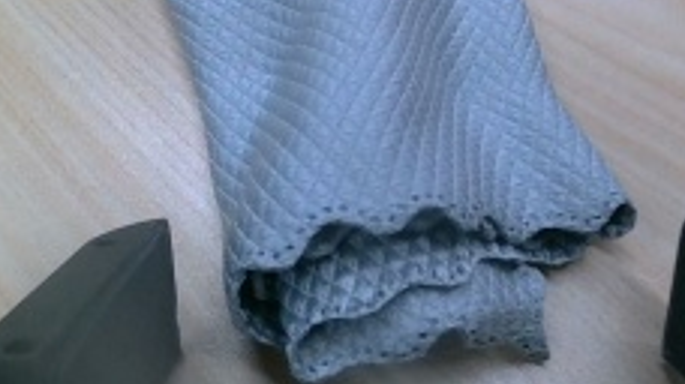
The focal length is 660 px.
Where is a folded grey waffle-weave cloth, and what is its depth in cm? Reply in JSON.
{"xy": [374, 85], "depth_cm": 10.0}
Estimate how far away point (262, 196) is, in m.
0.091
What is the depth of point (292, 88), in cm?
10.7
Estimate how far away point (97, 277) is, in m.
0.073
